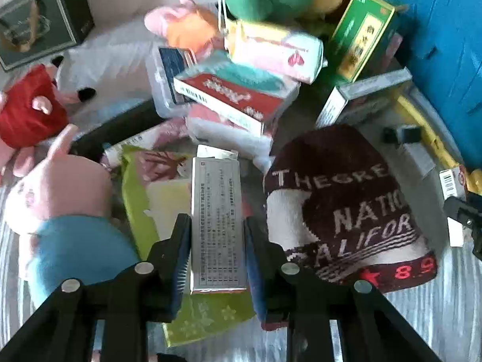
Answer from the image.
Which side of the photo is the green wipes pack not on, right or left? right
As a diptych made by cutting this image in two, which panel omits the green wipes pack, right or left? right
